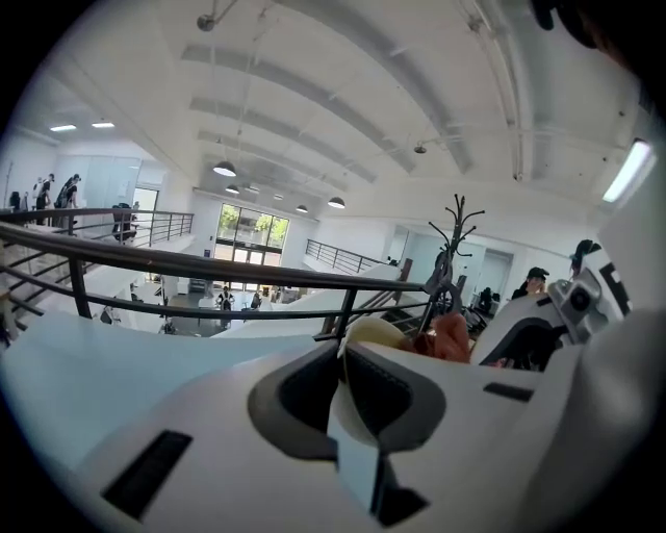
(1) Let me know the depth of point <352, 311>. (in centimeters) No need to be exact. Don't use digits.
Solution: one hundred centimetres
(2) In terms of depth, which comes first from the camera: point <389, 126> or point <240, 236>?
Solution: point <389, 126>
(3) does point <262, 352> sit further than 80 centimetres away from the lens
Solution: no
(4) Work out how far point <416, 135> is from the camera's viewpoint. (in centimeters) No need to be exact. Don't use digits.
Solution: two hundred forty-seven centimetres
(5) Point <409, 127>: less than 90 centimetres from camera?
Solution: no
